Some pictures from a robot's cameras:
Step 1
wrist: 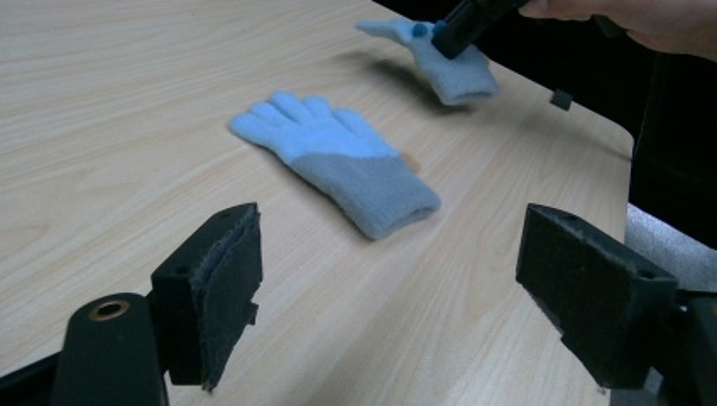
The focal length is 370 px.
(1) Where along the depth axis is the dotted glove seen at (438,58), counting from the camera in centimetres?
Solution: Roughly 29.4 centimeters
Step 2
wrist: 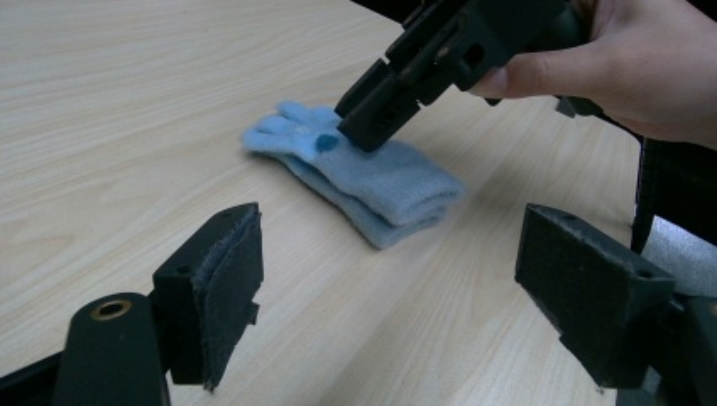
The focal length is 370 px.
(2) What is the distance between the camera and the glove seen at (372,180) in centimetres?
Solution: Roughly 19.6 centimeters
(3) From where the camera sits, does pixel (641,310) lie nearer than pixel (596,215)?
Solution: Yes
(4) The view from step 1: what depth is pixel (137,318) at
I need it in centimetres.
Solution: Roughly 6.0 centimeters
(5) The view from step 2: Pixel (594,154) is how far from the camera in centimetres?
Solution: Roughly 34.2 centimeters
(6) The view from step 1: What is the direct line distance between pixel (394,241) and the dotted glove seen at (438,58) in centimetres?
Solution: Roughly 17.3 centimeters
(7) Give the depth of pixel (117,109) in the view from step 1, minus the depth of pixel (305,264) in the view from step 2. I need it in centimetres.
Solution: 3.3 centimeters
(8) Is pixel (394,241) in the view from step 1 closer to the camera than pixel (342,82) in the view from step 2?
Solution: Yes
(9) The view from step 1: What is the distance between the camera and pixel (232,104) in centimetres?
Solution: Roughly 24.8 centimeters
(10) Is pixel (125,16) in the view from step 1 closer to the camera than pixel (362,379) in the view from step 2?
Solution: No
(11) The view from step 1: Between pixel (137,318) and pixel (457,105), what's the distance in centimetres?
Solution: Roughly 31.9 centimeters
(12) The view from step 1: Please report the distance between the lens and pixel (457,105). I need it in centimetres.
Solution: Roughly 33.2 centimeters
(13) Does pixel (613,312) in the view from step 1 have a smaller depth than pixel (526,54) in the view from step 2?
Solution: Yes
